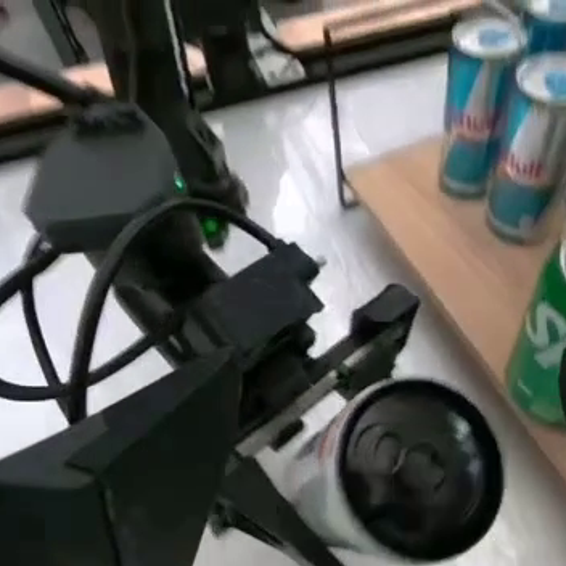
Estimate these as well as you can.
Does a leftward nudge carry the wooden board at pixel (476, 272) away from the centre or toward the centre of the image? Toward the centre.
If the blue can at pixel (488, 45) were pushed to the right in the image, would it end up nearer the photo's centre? No.
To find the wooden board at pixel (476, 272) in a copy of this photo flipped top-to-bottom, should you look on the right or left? Right.
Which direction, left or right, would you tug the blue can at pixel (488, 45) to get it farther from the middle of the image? Right.
